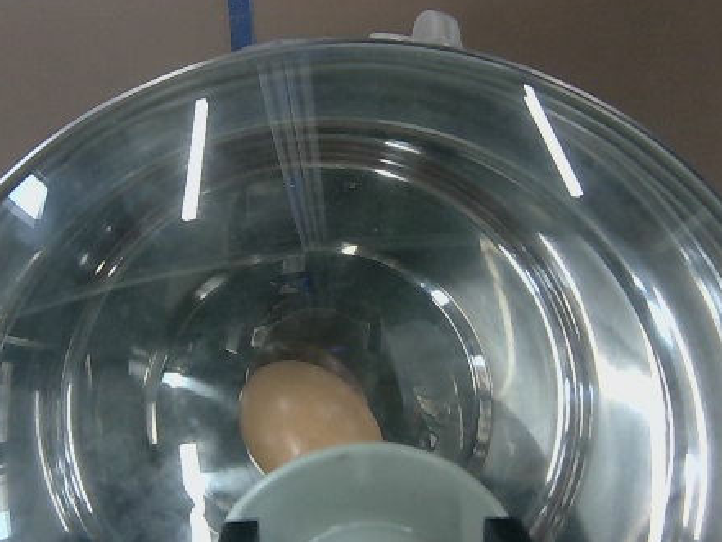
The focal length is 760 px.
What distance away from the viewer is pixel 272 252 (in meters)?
0.278

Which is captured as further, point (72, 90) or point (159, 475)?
point (72, 90)

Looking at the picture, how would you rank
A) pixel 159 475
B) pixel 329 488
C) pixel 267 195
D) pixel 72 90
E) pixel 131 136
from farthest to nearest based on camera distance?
1. pixel 72 90
2. pixel 159 475
3. pixel 267 195
4. pixel 131 136
5. pixel 329 488

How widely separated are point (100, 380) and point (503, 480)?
152 mm

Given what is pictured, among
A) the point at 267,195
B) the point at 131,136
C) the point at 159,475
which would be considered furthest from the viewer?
the point at 159,475

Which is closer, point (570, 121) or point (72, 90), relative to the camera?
point (570, 121)

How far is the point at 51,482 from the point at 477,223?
6.59 inches

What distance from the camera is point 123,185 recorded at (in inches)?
8.50

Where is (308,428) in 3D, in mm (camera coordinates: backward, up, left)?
(-274, -57, 19)

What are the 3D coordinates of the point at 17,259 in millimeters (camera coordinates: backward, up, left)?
(-205, 3, 95)

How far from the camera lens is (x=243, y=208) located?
257mm

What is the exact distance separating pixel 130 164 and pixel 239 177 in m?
0.041

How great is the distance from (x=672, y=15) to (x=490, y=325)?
0.163 m

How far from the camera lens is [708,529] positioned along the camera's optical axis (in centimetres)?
21.9

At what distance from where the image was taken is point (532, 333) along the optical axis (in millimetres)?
276

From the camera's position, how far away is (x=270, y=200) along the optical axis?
0.257m

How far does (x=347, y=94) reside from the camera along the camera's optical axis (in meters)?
0.207

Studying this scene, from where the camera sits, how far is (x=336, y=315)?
291mm

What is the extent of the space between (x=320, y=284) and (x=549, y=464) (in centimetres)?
10.6

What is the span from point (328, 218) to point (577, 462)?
4.82 inches

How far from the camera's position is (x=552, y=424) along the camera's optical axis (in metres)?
0.277

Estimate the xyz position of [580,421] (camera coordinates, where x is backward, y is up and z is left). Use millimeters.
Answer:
(-268, -53, -76)

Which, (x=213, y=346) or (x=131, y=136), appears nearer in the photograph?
(x=131, y=136)
